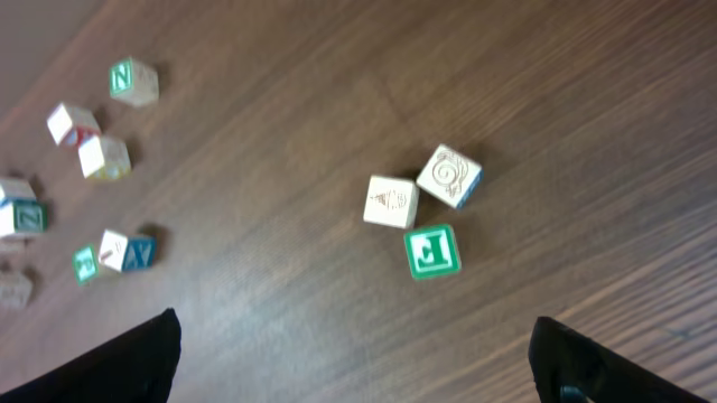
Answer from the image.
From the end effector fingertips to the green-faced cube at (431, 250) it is 140 millimeters.
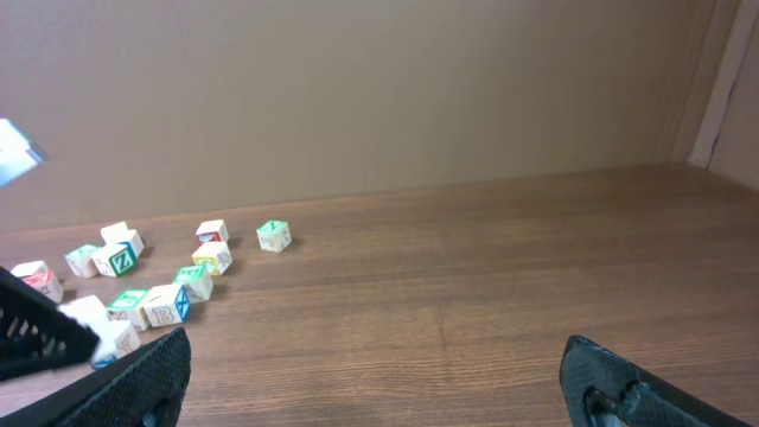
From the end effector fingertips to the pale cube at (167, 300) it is 350 millimeters.
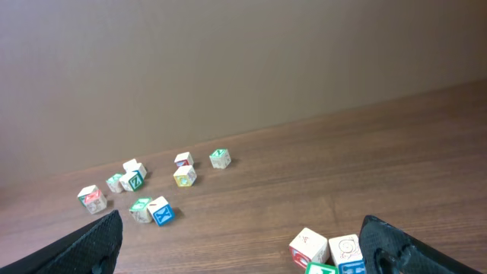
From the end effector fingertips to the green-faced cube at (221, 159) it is 406 millimeters.
